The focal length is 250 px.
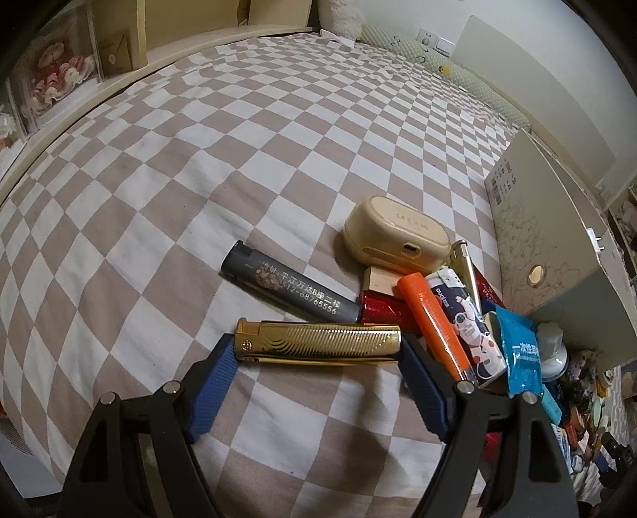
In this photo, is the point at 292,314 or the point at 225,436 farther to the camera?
the point at 292,314

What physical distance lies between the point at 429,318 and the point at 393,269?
3.9 cm

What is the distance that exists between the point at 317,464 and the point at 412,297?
10.8 centimetres

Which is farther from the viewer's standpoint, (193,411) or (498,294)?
(498,294)

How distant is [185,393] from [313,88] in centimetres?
39.5

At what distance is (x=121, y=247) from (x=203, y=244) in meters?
0.06

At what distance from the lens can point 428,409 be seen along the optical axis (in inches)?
2.78

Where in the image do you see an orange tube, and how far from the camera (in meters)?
(434, 323), 0.129 meters

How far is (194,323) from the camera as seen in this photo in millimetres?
111

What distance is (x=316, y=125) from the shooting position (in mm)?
236

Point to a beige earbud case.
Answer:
[394,231]

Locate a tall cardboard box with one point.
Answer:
(550, 247)

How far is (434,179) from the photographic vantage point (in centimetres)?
25.3

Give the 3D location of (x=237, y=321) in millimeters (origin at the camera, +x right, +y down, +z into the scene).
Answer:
(-40, 25, 118)

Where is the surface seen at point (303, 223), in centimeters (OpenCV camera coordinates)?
(-0.9, -3.3, 16.1)

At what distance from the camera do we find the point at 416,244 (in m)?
0.14

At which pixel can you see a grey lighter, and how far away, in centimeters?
(291, 288), 12.7 centimeters

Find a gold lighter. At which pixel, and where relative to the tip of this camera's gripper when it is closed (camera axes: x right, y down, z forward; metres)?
[317,344], offset (0.001, -0.004, -0.026)

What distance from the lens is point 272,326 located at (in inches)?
4.29

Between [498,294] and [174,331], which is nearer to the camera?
[174,331]

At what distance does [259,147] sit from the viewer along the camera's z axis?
7.44 inches

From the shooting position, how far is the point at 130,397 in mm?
83
